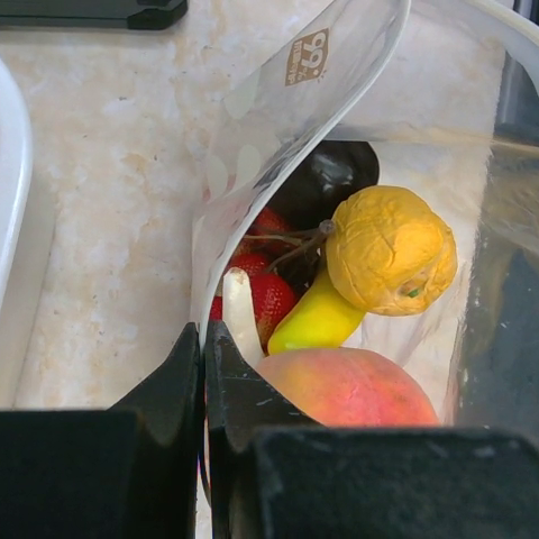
the strawberry seen at <273, 294> ↔ the yellow fruit seen at <392, 247> distance ... 67 mm
gripper opening for the yellow fruit seen at <392, 247> ... 63 mm
foreground pick, the strawberry seen at <273, 294> vs the yellow fruit seen at <392, 247> ... the yellow fruit
